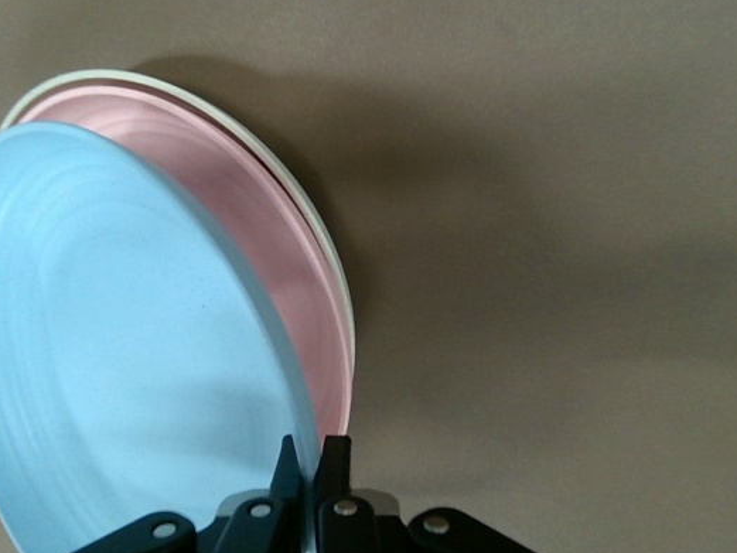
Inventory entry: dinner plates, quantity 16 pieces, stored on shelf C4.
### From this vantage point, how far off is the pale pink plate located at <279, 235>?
approximately 199 millimeters

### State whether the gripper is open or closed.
Nearly closed, on a plate's rim.

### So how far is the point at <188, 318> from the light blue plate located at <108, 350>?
approximately 49 millimeters

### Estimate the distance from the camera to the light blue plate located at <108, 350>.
approximately 220 millimeters

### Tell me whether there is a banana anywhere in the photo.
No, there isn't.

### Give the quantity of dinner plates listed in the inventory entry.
16 pieces

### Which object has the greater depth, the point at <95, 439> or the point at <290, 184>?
the point at <95, 439>

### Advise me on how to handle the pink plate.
Hold it firmly by the rim.

